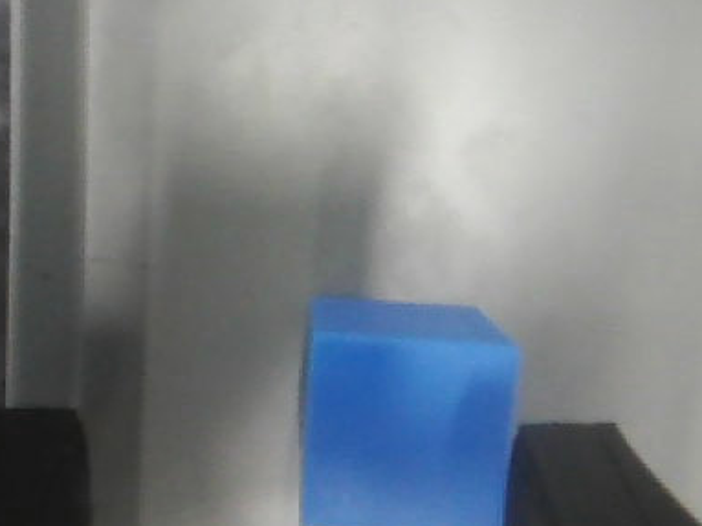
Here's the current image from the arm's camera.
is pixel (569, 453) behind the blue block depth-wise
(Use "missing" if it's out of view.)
no
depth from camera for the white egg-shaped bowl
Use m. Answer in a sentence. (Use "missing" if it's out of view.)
missing
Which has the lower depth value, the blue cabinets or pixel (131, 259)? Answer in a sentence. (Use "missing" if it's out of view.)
missing
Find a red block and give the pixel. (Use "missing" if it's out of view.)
missing
